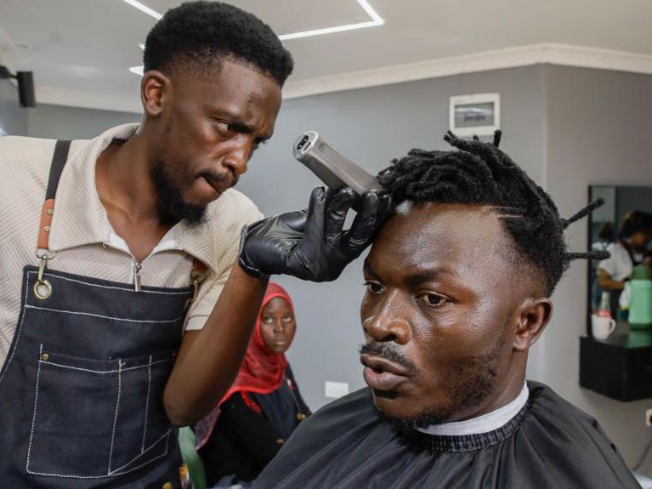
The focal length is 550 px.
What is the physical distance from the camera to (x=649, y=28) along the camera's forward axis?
115 inches

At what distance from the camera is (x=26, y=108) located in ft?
15.1

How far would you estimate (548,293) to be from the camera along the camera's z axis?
0.95 meters

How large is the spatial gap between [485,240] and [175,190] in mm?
587

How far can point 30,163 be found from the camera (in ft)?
3.58

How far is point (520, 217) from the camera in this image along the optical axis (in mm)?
882

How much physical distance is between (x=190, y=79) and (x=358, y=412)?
0.74 meters

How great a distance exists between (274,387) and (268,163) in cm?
226

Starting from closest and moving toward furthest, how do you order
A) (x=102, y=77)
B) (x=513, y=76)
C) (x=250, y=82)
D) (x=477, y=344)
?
(x=477, y=344) → (x=250, y=82) → (x=513, y=76) → (x=102, y=77)

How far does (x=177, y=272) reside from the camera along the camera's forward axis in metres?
1.17

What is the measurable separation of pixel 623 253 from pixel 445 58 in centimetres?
163

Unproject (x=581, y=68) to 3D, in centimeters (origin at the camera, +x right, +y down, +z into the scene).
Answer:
(150, -104, 327)

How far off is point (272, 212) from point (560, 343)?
224 centimetres

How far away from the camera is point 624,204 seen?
11.1 feet

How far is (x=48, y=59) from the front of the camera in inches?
149

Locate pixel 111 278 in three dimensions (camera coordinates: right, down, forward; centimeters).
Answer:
(-42, 7, 109)

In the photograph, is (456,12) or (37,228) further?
(456,12)

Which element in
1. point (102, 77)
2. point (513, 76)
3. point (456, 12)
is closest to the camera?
point (456, 12)

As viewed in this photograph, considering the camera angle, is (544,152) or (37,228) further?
(544,152)

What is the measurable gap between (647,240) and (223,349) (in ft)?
10.6

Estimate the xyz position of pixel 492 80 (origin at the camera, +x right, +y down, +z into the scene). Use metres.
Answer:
(1.02, -1.00, 3.39)

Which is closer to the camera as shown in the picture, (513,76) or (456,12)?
(456,12)

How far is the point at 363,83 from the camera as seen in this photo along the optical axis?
12.6 feet
